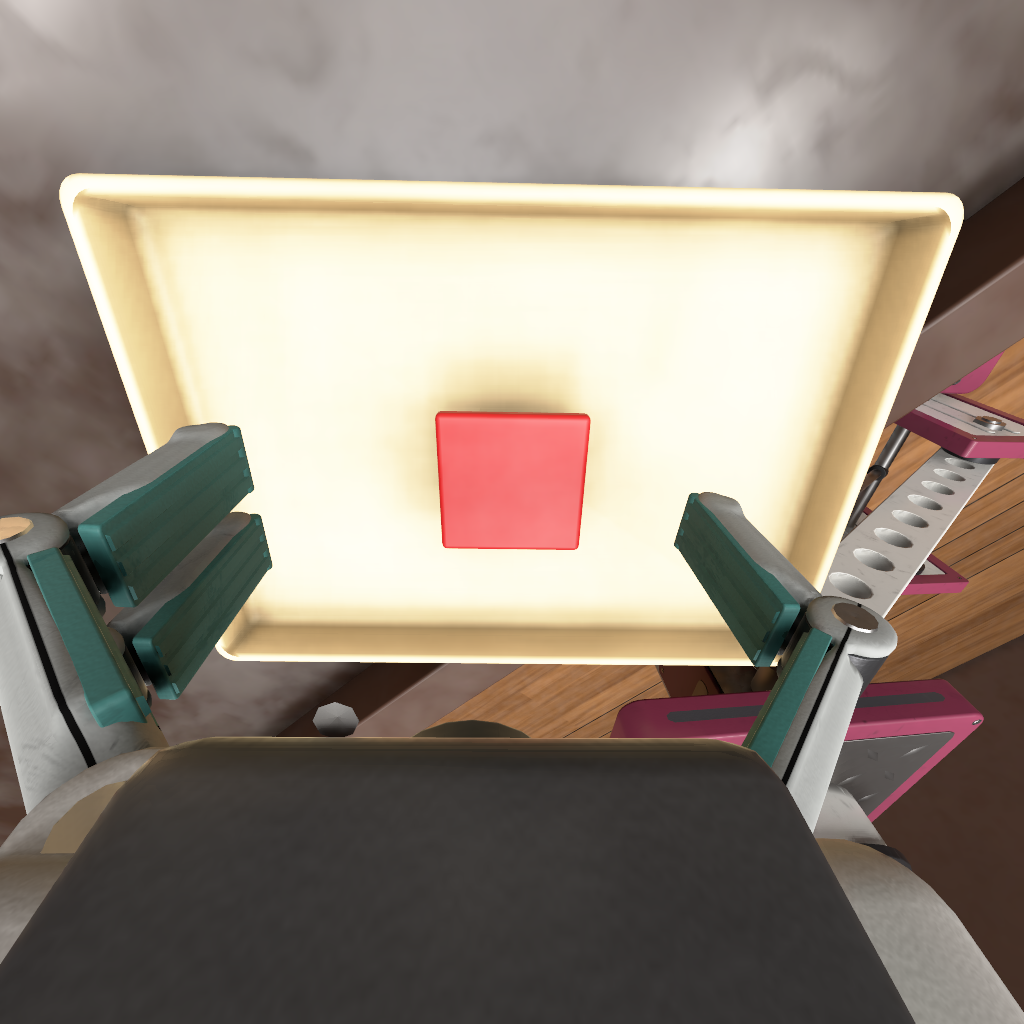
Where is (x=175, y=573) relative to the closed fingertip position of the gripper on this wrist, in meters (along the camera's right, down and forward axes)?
(-0.066, 0.015, -0.028)

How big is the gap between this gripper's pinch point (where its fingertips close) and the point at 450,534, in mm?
41

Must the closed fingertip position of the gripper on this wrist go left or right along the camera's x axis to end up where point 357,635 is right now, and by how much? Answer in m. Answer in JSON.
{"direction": "left", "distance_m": 0.063}

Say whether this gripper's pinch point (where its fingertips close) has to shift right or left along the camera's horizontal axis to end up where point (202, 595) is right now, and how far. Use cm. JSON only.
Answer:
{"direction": "left", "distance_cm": 5.9}

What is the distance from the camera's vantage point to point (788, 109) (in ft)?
0.531

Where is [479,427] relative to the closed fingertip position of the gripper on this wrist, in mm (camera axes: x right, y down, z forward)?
(-1, -27, 20)

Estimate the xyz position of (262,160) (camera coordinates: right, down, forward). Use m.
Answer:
(-0.082, -0.116, 0.152)

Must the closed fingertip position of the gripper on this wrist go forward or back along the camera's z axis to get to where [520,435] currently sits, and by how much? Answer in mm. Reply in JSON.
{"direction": "forward", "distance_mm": 22}

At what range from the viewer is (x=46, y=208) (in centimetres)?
15.2

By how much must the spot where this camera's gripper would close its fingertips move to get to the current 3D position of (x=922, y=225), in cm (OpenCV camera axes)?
(13.6, -8.7, 0.9)

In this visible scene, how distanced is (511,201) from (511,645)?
0.560 feet

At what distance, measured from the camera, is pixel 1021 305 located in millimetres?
171

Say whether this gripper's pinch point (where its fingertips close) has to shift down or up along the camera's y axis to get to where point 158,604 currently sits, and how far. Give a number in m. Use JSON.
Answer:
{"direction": "down", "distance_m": 0.020}

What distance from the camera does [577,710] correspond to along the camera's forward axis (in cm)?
181.9

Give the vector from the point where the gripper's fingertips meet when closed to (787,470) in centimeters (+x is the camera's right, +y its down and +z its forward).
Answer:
(12.4, -1.7, 5.9)

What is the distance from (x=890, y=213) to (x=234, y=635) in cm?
28.7

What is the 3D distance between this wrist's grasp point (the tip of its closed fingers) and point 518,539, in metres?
0.043

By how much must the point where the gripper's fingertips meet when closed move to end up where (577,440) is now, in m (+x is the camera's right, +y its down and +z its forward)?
(0.032, -0.023, 0.023)

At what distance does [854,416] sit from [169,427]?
0.250 metres

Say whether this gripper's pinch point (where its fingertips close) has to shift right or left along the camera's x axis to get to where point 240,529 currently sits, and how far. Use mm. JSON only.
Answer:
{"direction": "left", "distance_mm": 62}
